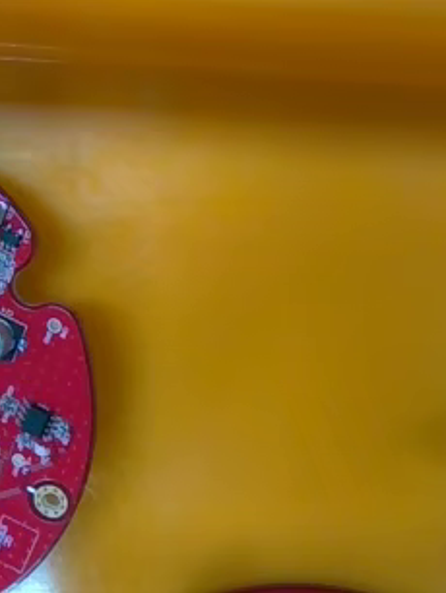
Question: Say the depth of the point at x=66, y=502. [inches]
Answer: About 5 inches.

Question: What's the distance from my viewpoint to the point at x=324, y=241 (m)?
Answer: About 0.13 meters.

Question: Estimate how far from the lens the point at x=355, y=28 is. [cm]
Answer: About 7 centimeters.

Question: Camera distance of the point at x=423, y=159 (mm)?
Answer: About 131 millimeters.

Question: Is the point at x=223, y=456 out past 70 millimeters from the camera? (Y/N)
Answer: Y.

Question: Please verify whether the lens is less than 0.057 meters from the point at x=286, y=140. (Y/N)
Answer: N.

